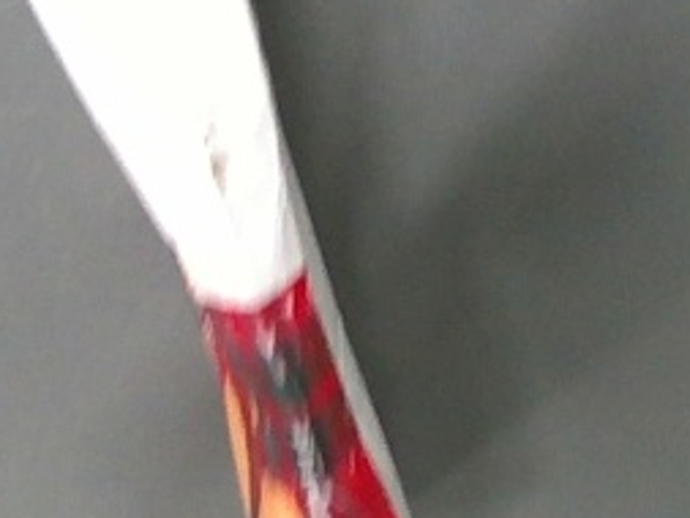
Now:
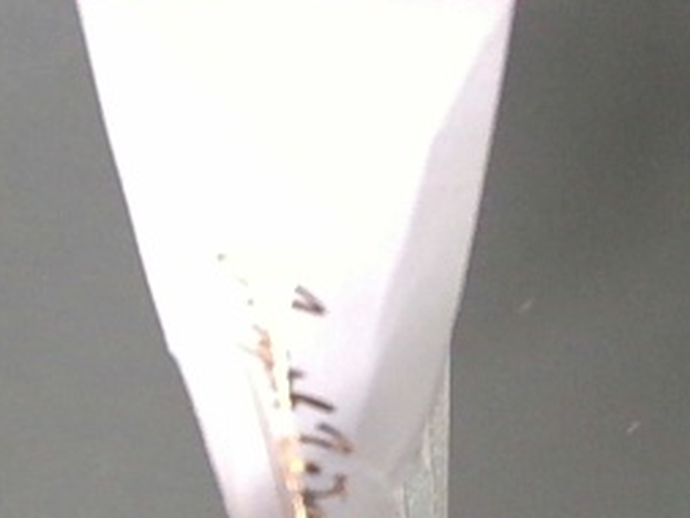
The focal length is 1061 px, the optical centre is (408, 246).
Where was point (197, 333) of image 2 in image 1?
moved
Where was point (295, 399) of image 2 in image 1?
moved
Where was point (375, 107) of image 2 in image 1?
moved
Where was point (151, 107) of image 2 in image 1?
moved
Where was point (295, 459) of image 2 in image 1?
moved
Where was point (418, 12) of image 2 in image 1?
moved
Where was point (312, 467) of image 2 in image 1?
moved
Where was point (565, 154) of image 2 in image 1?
out of view
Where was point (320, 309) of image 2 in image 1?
moved
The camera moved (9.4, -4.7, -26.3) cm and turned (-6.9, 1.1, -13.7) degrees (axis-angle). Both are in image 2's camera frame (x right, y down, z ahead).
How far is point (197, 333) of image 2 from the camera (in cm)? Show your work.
Match in image 1: it moved, so can't triangulate
Depth by eye ≈ 11.0 cm
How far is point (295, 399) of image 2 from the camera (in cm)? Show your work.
Match in image 1: it moved, so can't triangulate
Depth by eye ≈ 11.1 cm
